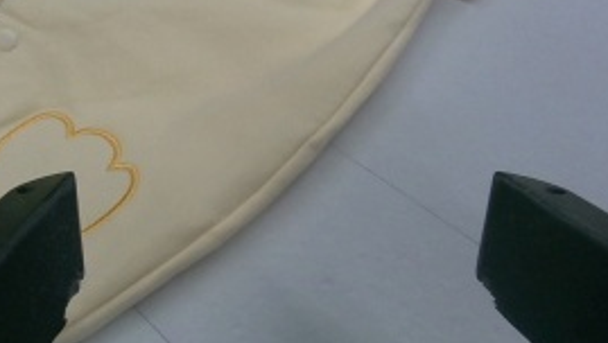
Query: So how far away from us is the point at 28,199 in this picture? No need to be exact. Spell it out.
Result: Seventy-nine millimetres
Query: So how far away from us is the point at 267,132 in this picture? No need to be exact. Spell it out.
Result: One hundred eighty-four millimetres
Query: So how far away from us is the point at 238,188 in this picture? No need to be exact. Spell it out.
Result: One hundred seventy-four millimetres
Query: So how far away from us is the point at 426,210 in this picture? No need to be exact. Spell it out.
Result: One hundred eighty-two millimetres
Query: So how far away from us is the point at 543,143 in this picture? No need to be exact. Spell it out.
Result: Two hundred two millimetres
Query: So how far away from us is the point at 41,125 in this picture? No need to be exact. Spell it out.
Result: One hundred seventy-eight millimetres
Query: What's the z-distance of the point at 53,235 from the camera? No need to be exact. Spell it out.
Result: Seventy-nine millimetres
